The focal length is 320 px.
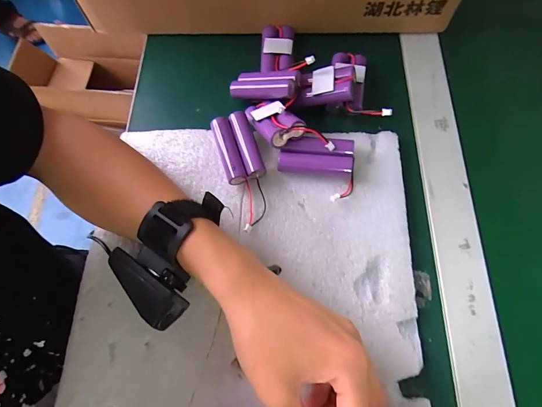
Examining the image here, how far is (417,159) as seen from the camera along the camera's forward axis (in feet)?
1.061

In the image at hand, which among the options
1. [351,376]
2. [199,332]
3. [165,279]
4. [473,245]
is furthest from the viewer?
[473,245]

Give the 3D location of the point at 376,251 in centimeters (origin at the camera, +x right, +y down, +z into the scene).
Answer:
(8.9, 4.1, 28.1)

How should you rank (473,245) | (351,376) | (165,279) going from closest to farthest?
1. (351,376)
2. (165,279)
3. (473,245)

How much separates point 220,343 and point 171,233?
0.105 m

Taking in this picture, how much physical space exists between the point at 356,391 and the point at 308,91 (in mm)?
259

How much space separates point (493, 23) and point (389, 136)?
16.1 centimetres

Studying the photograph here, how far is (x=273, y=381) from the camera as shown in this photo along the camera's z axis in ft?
0.621

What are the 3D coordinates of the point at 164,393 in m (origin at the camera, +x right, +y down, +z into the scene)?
(-0.083, 0.146, 0.244)

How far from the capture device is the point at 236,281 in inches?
8.09

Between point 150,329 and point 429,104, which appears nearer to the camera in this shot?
point 150,329

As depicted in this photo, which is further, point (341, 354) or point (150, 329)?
point (150, 329)

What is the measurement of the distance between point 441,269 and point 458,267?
0.048ft

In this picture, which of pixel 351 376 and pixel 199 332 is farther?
pixel 199 332

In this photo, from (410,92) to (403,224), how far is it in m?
0.152

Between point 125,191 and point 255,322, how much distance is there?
0.442 ft

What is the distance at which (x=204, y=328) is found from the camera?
10.23 inches

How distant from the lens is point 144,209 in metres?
0.231

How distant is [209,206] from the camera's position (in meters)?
0.252

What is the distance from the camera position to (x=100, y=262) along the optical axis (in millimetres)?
279

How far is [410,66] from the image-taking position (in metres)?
0.371

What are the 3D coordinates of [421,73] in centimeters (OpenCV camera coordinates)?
(16.7, -14.5, 37.0)

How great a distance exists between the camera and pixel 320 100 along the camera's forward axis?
1.065 feet
